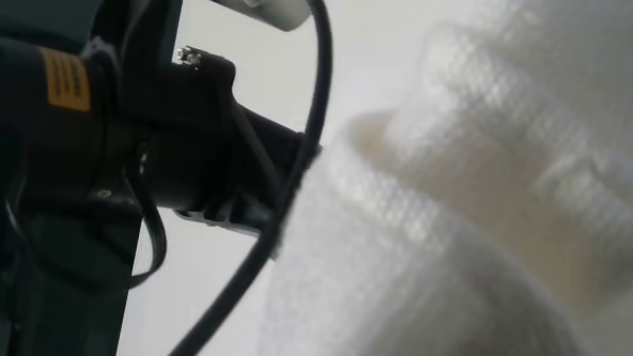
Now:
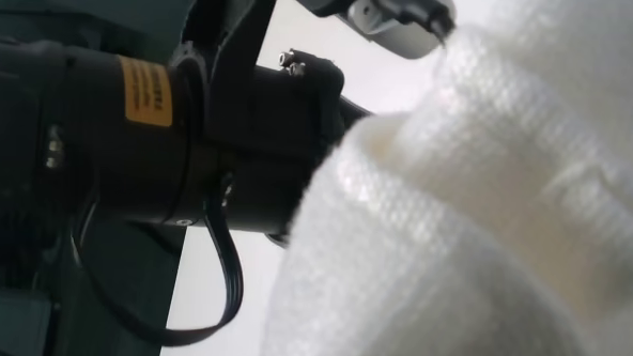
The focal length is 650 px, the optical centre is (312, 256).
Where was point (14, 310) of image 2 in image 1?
out of view
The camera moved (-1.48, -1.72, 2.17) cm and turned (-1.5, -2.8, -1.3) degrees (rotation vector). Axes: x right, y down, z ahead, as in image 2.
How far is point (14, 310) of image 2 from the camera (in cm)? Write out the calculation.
Match in image 1: out of view, so can't triangulate
Depth ≈ 261.5 cm
